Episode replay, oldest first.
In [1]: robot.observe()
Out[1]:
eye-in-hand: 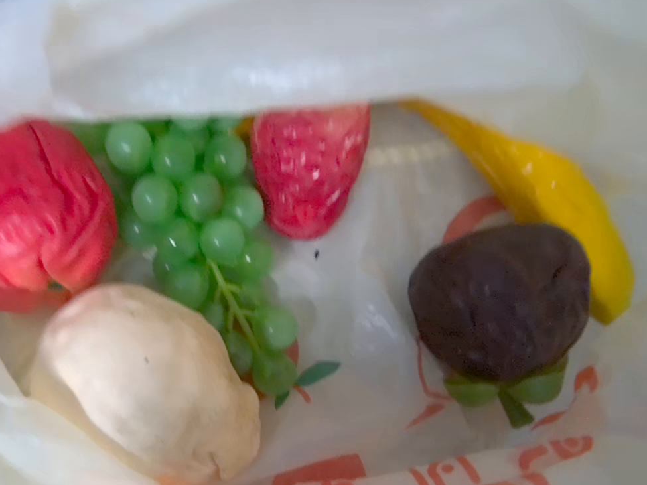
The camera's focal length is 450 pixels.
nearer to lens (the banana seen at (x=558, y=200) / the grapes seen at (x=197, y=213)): The grapes.
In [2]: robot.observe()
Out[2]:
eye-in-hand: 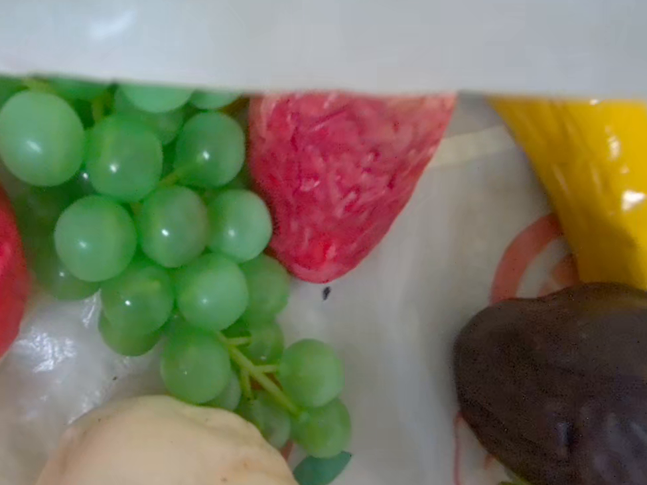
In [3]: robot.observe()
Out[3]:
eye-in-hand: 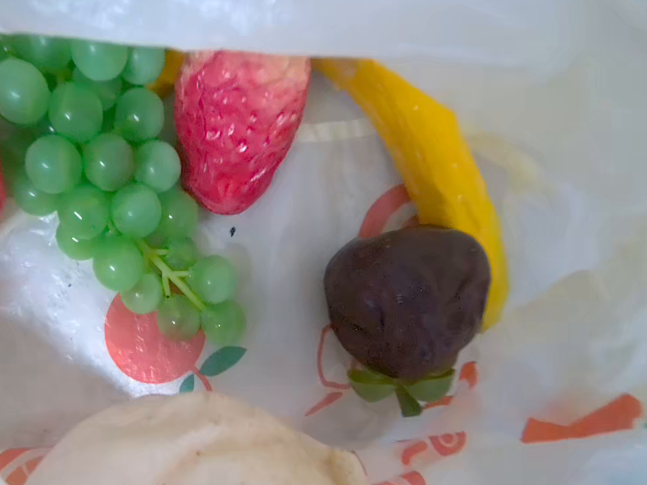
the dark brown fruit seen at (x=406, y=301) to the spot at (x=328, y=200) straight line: 7 cm.
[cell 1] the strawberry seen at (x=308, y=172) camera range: 19 cm.
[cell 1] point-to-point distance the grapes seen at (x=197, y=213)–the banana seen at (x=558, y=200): 15 cm.
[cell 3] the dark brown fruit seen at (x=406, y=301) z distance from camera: 17 cm.
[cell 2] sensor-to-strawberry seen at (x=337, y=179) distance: 12 cm.
